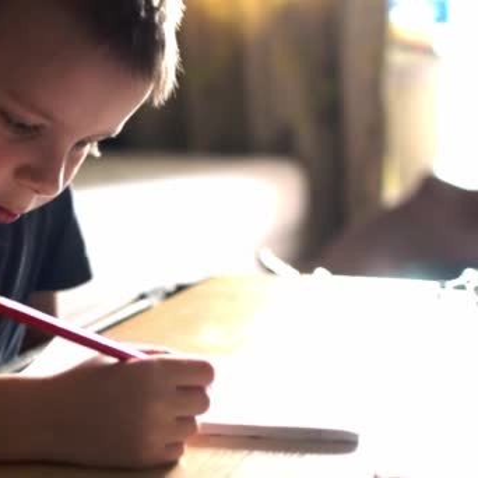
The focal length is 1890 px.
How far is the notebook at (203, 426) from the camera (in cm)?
99.4
